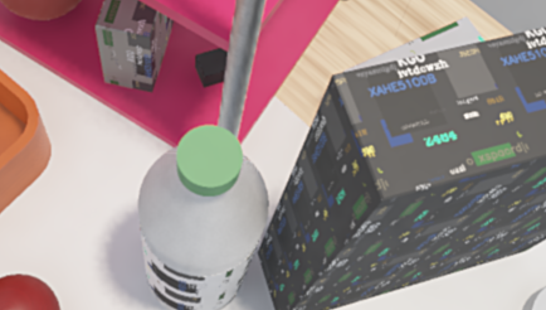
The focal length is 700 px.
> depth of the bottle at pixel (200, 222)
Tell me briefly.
Approximately 33.9 cm.
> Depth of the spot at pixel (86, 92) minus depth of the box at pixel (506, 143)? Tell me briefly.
Just about 27.5 cm.
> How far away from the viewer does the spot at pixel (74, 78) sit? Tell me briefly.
It's 53.8 cm away.
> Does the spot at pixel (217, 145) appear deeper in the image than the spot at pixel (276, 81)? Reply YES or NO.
NO
